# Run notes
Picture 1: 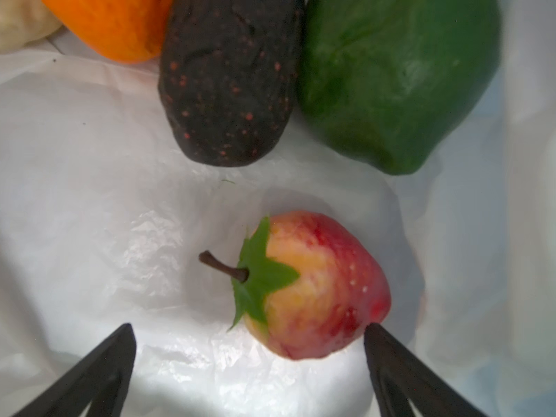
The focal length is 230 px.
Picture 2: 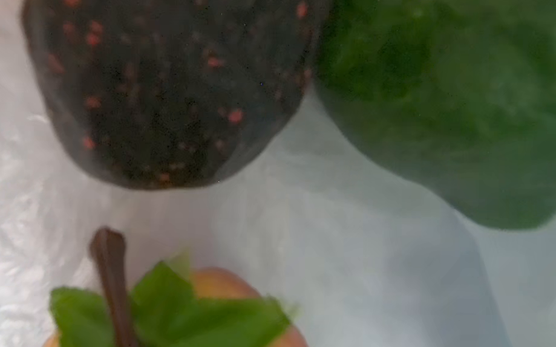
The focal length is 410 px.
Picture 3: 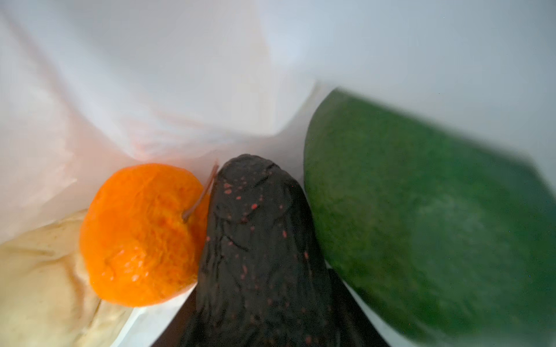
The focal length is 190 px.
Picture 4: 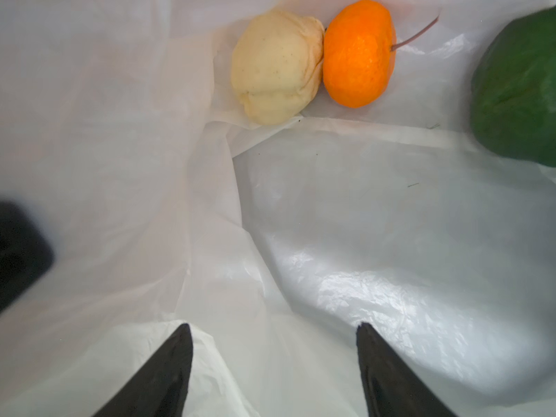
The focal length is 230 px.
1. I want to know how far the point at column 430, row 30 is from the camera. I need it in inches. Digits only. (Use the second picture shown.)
2.7
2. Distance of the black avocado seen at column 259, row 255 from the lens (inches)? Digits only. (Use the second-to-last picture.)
2.7
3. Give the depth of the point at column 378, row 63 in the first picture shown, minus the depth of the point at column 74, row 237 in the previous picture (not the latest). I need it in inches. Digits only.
-0.9
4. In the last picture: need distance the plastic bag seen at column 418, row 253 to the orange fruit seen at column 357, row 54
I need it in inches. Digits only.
5.6
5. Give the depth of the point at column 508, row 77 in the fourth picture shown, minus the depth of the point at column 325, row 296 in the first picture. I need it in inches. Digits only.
1.5
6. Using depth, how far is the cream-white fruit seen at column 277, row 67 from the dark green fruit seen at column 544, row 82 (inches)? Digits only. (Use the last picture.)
5.7
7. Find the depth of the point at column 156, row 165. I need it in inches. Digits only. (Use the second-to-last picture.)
4.0
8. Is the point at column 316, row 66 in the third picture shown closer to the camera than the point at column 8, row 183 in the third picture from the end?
no
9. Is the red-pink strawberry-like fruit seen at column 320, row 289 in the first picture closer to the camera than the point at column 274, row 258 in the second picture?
yes
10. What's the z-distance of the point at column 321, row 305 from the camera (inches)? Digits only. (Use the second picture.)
5.0
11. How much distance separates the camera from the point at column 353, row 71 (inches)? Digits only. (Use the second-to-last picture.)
4.4
